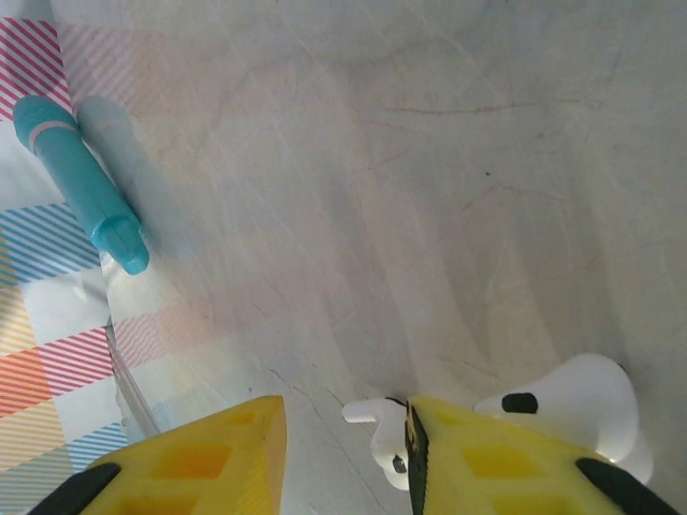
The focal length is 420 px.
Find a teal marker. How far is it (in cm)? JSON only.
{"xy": [46, 129], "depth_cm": 33.3}
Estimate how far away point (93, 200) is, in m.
0.281
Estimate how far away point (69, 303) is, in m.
0.503
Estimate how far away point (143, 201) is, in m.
0.272
